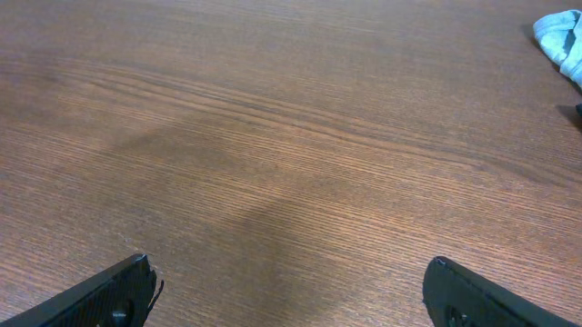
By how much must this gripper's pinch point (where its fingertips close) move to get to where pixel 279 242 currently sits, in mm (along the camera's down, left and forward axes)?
(21, 6, 111)

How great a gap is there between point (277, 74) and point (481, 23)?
0.28 m

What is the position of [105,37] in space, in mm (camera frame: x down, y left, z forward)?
(-150, 221, 352)

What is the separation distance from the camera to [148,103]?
286 mm

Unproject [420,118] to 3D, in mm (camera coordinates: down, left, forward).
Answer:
(-41, -124, 276)

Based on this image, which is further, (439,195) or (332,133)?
(332,133)

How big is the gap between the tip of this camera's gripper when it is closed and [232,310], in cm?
10.8

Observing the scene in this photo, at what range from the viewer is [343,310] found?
0.594 ft

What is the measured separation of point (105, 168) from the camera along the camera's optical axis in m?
0.24

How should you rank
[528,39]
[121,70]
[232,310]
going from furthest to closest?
[528,39] > [121,70] > [232,310]

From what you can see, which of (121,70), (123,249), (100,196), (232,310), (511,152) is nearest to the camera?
(232,310)

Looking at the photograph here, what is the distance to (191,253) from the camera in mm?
201

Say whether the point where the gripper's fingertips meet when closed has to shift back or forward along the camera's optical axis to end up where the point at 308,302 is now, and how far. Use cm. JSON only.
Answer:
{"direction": "forward", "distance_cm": 8.9}

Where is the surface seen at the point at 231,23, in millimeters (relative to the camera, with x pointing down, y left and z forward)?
(-176, 72, 371)

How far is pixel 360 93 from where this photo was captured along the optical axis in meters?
0.30

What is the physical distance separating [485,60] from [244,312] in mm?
356

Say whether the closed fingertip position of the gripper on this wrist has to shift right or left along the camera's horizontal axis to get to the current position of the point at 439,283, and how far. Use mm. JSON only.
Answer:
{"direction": "right", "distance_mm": 45}

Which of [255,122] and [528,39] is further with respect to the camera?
[528,39]

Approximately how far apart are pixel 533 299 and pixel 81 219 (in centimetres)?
31.1

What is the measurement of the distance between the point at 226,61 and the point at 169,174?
153 mm

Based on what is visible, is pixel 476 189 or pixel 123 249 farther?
pixel 476 189

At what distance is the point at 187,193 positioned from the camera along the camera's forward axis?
0.23 m

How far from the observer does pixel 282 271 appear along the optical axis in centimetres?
19.4

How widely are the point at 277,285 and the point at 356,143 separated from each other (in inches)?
5.35

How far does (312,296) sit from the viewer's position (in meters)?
0.19

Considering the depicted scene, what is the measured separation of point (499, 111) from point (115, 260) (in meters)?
0.35

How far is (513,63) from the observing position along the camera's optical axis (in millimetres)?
327
